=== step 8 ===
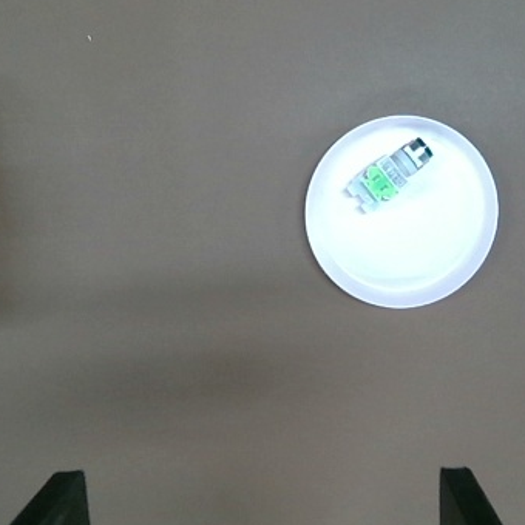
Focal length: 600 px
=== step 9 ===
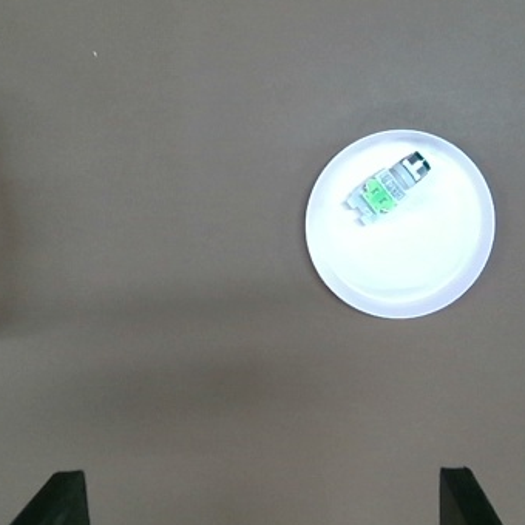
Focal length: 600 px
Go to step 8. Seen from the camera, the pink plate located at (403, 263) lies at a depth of 59.2 centimeters.
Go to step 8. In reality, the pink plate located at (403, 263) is 18.5 centimeters wide.
